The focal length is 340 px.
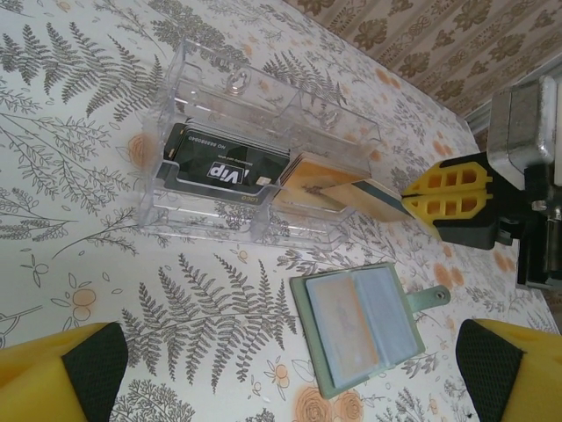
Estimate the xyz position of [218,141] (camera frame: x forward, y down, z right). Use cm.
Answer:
(23.8, -4.9, -4.6)

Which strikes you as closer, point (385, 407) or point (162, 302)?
point (162, 302)

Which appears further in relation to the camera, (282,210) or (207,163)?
(282,210)

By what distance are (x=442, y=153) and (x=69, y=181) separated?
64.6cm

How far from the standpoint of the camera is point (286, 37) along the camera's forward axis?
512mm

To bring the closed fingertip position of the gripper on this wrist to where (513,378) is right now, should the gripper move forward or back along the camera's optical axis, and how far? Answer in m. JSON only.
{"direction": "back", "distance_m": 0.023}

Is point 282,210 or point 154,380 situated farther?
point 282,210

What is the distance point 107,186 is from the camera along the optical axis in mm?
255

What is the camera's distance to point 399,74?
0.771 m

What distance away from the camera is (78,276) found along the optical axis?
219 millimetres

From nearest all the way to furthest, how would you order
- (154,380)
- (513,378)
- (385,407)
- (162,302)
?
(513,378) < (154,380) < (162,302) < (385,407)

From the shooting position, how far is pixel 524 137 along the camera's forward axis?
14.6 centimetres

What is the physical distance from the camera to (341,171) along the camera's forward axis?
0.997 ft

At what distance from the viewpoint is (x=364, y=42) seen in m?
0.692

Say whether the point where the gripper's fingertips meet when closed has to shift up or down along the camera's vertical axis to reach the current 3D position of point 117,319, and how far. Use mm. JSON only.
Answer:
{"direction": "down", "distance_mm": 36}

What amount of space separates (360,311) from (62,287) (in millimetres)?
255

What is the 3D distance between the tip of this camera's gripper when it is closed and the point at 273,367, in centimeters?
19.7

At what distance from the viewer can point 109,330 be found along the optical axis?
86mm

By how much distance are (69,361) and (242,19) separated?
1.608 feet

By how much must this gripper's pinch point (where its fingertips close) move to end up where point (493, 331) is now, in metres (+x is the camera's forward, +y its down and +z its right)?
(-0.015, -0.007, 0.047)

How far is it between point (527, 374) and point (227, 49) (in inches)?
17.00

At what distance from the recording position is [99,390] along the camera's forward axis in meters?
0.082

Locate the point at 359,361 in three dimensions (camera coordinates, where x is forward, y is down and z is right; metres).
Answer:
(0.312, 0.138, 0.069)

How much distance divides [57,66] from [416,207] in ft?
0.993

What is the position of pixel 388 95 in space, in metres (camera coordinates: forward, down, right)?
(0.643, -0.219, 0.198)

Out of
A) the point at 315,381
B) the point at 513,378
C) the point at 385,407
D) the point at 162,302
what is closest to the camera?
the point at 513,378

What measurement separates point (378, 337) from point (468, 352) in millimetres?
270
